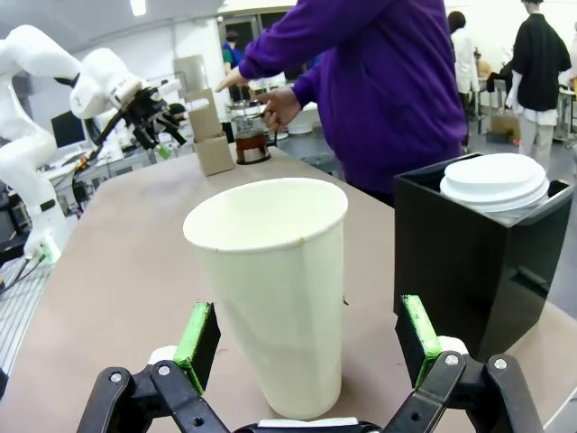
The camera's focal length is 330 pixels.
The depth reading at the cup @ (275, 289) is 15cm.
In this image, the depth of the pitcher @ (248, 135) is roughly 85cm.
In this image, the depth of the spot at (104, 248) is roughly 56cm.
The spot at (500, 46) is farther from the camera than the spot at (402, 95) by 347cm.
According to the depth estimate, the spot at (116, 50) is 513cm from the camera.
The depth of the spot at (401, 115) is 59cm.
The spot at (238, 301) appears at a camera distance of 16cm.
